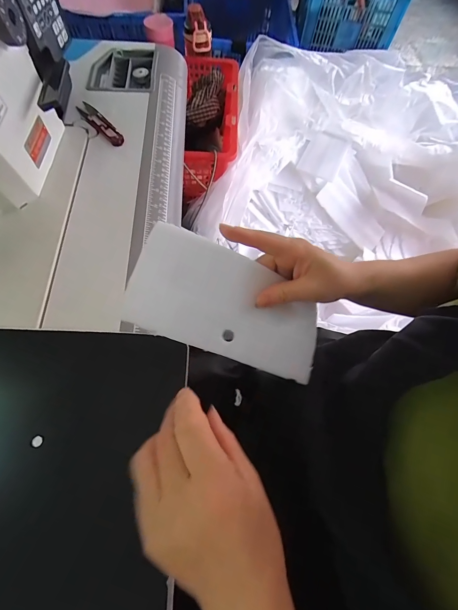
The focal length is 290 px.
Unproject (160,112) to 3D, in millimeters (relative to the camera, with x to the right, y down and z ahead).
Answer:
(-99, -279, 416)

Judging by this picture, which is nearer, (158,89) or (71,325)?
(71,325)

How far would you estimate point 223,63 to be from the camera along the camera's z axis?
69.7 centimetres

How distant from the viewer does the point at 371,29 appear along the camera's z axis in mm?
1196

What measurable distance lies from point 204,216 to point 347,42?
1316 mm

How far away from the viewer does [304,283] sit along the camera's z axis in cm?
27.3

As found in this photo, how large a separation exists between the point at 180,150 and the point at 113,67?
0.644 ft

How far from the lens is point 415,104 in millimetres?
734

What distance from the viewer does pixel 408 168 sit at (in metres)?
0.806

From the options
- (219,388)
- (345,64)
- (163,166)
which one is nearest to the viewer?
(219,388)

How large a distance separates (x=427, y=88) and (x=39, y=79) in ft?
2.984

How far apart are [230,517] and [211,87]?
0.829 metres

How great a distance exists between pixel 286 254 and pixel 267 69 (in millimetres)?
714

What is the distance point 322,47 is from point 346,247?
1.168m

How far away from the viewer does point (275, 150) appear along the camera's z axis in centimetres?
65.4

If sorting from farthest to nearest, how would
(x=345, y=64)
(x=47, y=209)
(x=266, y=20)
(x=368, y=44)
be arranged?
(x=266, y=20) > (x=368, y=44) > (x=345, y=64) > (x=47, y=209)

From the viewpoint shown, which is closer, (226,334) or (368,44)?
(226,334)

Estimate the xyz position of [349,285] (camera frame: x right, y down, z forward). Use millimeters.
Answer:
(123, -20, 293)

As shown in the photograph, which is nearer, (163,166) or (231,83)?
(163,166)

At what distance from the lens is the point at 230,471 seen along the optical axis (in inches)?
6.57

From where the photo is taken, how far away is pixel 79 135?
388 mm

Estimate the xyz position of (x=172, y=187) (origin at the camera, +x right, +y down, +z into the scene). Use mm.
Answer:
(-74, -155, 377)

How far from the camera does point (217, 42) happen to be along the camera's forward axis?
112.7 centimetres
